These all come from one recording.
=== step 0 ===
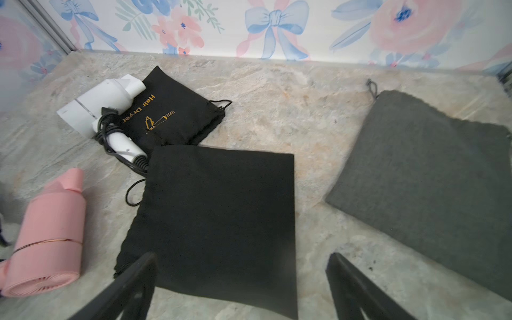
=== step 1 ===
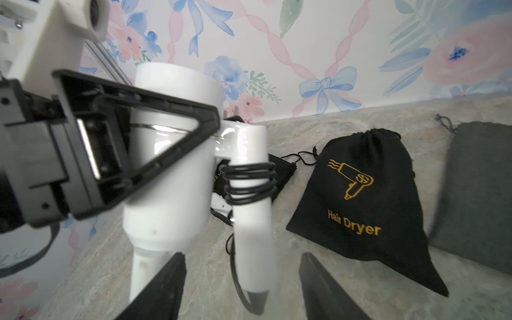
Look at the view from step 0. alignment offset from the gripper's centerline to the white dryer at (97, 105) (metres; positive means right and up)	(-0.312, 0.015)
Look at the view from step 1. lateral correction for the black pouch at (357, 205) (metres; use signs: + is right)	0.179
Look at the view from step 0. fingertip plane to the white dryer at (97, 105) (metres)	0.318
